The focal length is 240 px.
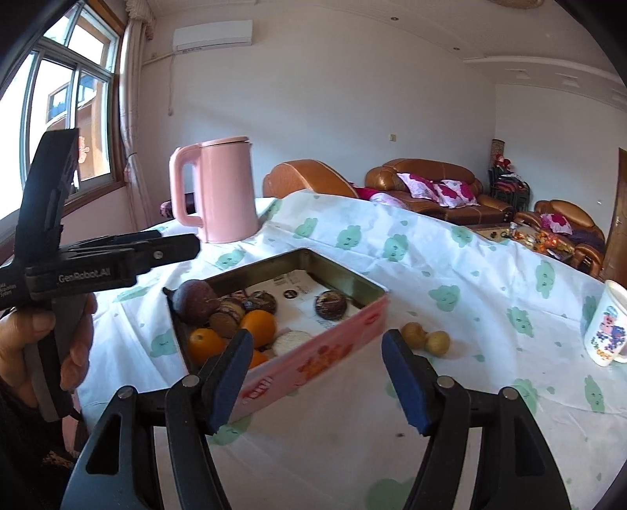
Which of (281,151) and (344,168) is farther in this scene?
(344,168)

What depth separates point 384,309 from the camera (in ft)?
0.76

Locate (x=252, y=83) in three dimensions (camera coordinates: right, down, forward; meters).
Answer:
(-0.645, -1.875, 1.821)

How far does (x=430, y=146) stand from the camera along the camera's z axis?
278.7 centimetres

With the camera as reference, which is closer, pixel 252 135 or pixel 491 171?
pixel 252 135

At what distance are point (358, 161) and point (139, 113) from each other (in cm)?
251.3

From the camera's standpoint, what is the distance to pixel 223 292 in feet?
0.92

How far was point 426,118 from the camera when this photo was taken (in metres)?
2.58

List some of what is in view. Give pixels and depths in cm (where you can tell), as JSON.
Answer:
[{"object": "pink kettle", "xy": [219, 192], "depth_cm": 43.5}, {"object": "dark purple fruit", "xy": [196, 300], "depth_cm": 21.2}, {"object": "white cartoon mug", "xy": [607, 327]}, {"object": "pink-sided metal tin", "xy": [333, 333], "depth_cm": 19.1}]

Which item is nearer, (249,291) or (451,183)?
(249,291)

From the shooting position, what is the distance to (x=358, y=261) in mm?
393

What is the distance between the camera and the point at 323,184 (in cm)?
133.7

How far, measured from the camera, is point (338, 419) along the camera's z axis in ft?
0.53

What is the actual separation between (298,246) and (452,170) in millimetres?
3319

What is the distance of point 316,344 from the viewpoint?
0.599 ft

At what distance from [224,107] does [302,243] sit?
226.1cm

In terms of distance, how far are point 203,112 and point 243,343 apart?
8.359 ft

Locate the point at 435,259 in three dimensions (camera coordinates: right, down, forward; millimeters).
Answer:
(203, -19, 373)
